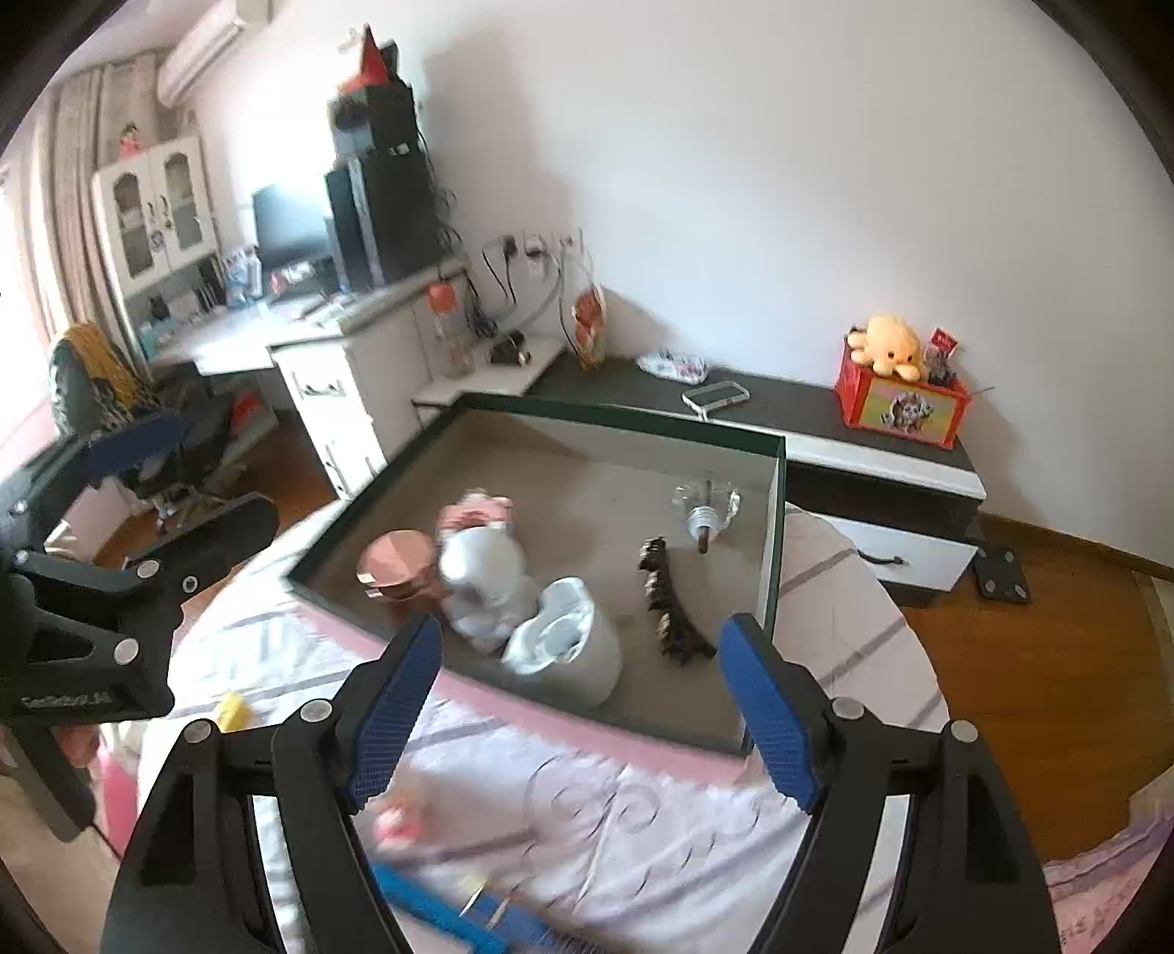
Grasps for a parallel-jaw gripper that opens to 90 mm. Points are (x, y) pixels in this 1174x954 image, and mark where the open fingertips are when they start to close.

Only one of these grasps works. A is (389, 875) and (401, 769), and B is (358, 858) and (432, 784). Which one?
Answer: A

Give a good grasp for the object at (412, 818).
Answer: [[395, 782], [415, 864]]

